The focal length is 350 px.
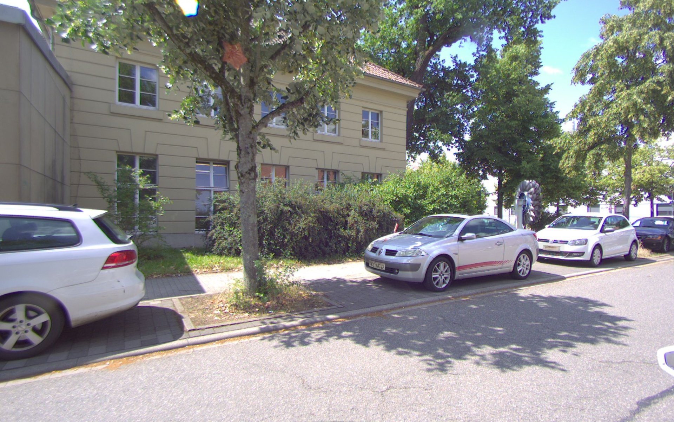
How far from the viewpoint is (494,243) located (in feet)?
23.3

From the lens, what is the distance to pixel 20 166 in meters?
6.41

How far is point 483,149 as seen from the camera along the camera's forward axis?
76.4ft

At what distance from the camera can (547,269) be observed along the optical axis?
866cm

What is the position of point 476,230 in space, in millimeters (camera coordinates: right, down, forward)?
(2974, 345, 7506)

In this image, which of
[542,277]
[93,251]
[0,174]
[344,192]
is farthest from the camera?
[344,192]

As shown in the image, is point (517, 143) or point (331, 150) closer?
point (331, 150)

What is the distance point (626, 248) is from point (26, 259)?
14089 millimetres

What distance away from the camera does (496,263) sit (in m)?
7.28

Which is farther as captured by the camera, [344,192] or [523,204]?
[523,204]

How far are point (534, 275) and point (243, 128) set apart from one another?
6.85m

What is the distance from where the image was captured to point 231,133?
5720 millimetres

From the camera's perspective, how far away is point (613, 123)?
11866mm

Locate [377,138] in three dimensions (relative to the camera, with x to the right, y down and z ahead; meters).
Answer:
(2.01, -3.77, 18.08)

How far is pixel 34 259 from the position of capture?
3448mm

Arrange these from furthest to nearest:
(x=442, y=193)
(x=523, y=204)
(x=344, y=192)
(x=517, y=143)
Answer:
1. (x=517, y=143)
2. (x=523, y=204)
3. (x=442, y=193)
4. (x=344, y=192)

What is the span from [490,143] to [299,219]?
20323 millimetres

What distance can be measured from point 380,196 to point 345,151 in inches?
186

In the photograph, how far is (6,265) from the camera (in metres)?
3.32

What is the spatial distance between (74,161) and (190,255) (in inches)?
241

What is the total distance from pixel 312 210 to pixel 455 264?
461 centimetres

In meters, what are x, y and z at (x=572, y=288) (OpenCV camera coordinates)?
(4.63, 1.43, 6.88)

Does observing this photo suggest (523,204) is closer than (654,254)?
No
